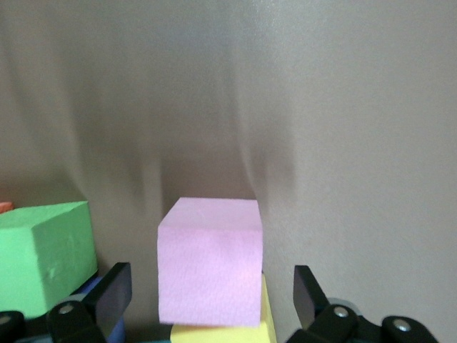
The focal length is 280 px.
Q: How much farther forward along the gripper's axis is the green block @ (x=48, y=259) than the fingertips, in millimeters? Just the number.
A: 10
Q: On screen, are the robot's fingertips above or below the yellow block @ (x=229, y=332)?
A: above
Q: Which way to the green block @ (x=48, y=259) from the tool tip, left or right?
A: left
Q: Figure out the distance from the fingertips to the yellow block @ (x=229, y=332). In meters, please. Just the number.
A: 0.033
